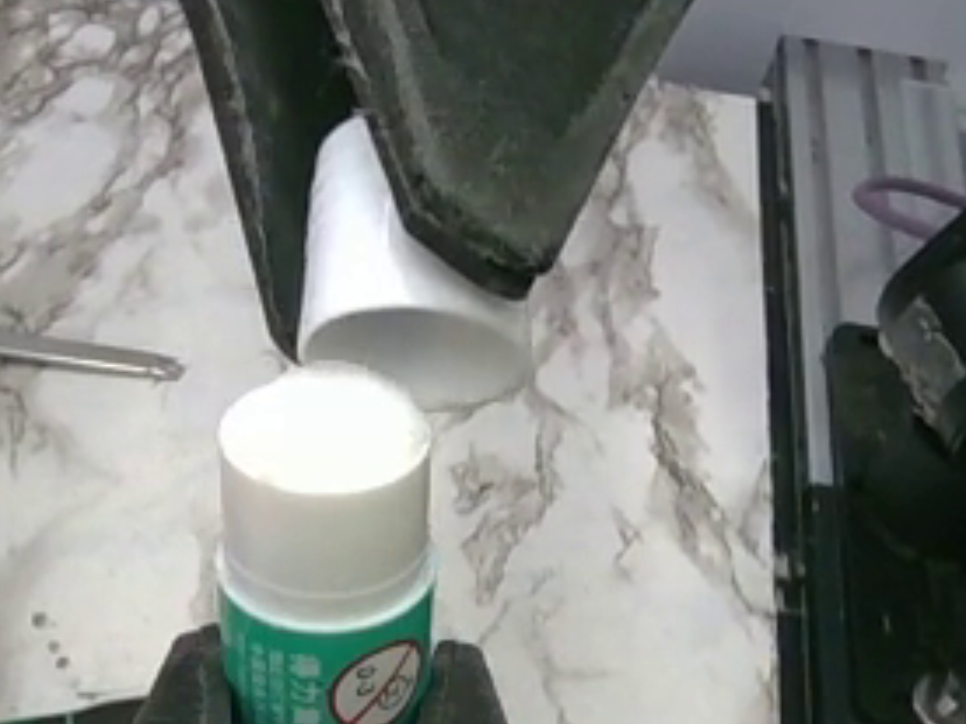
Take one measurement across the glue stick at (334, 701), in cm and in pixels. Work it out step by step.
Actual span ≈ 1.6 cm
Endpoints: (236, 701), (418, 701)
Span in pixels = 418 - 236 = 182 px
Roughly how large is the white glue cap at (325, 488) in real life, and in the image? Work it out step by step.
Actual span ≈ 2.1 cm
Endpoints: (325, 365), (325, 620)
Span in pixels = 620 - 365 = 255 px
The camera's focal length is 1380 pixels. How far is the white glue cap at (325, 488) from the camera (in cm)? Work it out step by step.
Depth = focal length * actual span / span in pixels = 1380 * 2.1 / 255 = 11.4 cm
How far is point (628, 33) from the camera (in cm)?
12.6
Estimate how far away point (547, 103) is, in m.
0.12
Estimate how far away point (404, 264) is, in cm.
11.1
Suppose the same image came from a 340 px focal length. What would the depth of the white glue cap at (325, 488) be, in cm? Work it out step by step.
Depth = focal length * actual span / span in pixels = 340 * 2.1 / 255 = 2.8 cm
